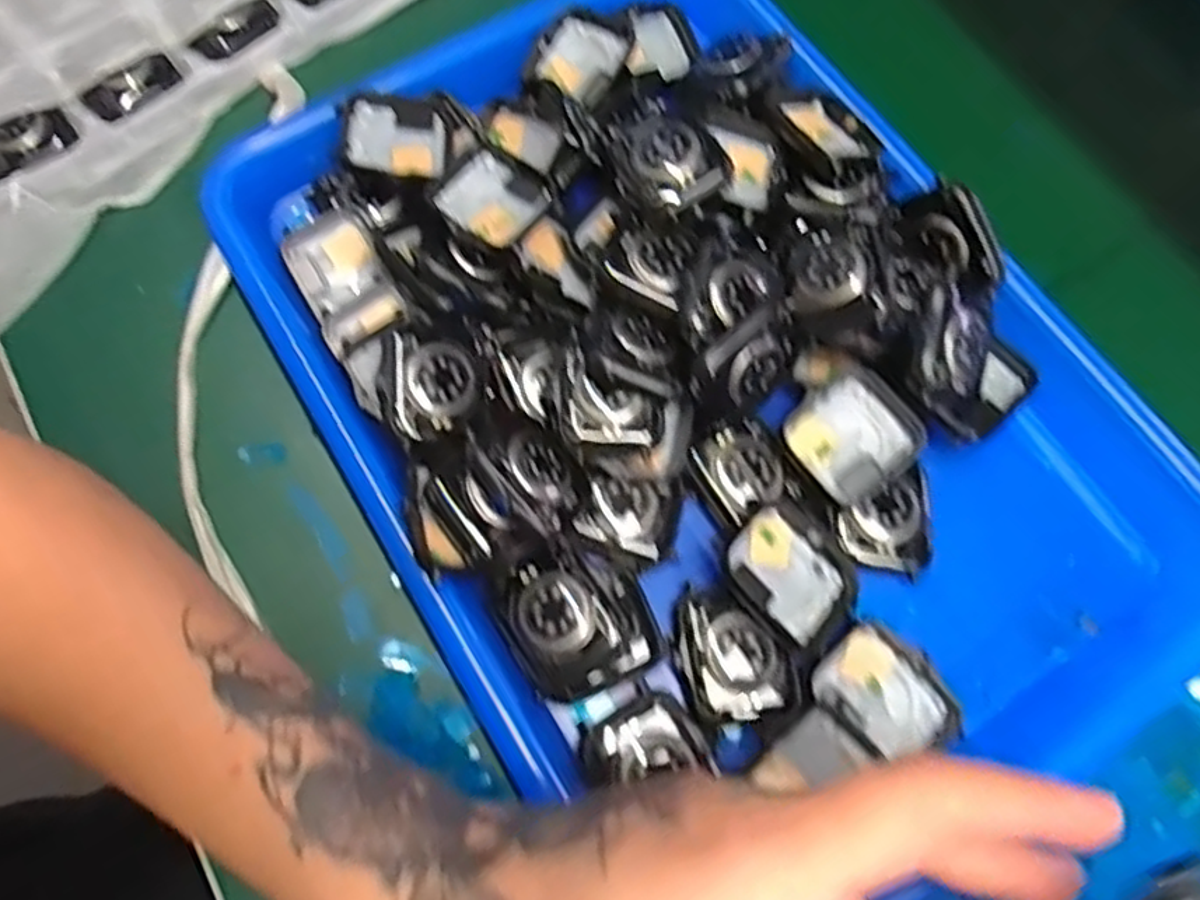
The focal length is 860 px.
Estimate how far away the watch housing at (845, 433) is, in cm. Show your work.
Edge pixels: (810, 389), (892, 481)
Real span: about 4.4 cm
Apparent span = sqrt((892 - 810)^2 + (481 - 389)^2) = 123 px
Depth = focal length * real span / apparent span = 860 * 4.4 / 123 = 30.8 cm
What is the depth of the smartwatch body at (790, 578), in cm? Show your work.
Edge pixels: (742, 526), (843, 619)
Real span: about 4.6 cm
Apparent span = sqrt((843 - 742)^2 + (619 - 526)^2) = 137 px
Depth = focal length * real span / apparent span = 860 * 4.6 / 137 = 28.9 cm
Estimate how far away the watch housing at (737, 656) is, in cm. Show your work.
Edge pixels: (719, 588), (719, 726)
Real span: about 4.6 cm
Apparent span = 726 - 588 = 138 px
Depth = focal length * real span / apparent span = 860 * 4.6 / 138 = 28.7 cm
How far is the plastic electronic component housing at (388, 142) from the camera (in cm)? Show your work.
Edge pixels: (341, 138), (449, 138)
Real span: about 4.2 cm
Apparent span = 449 - 341 = 108 px
Depth = focal length * real span / apparent span = 860 * 4.2 / 108 = 33.4 cm
